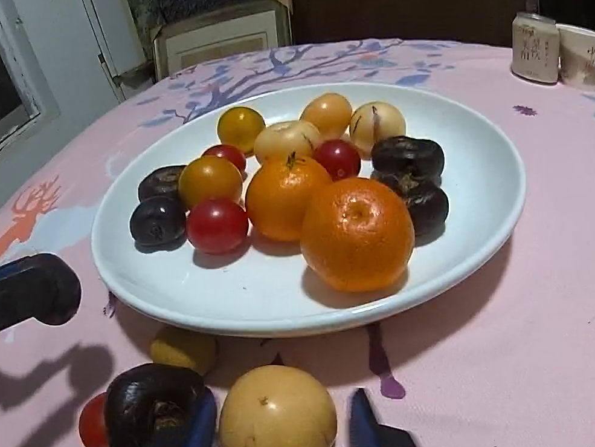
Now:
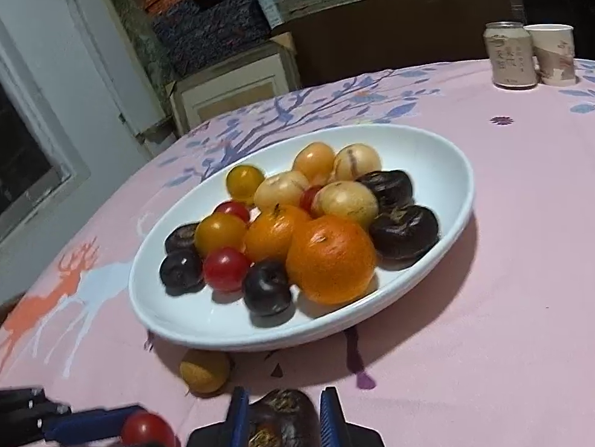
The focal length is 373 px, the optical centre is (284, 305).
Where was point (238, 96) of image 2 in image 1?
[225, 47]
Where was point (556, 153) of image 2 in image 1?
[584, 156]
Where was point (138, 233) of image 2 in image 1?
[106, 174]
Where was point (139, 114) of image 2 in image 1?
[119, 56]
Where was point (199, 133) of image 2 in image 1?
[183, 76]
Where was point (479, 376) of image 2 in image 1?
[524, 394]
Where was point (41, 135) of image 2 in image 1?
[15, 69]
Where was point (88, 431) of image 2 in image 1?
moved
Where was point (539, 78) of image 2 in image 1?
[560, 77]
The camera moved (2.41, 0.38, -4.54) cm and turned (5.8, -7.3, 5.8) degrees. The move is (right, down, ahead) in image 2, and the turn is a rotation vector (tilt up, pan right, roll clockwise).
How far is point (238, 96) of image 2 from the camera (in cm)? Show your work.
In image 1: (225, 47)
Lens distortion: too large to triangulate
Depth by eye ~ 134.8 cm
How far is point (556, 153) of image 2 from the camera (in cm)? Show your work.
In image 1: (584, 156)
Lens distortion: too large to triangulate
Depth by eye ~ 23.7 cm
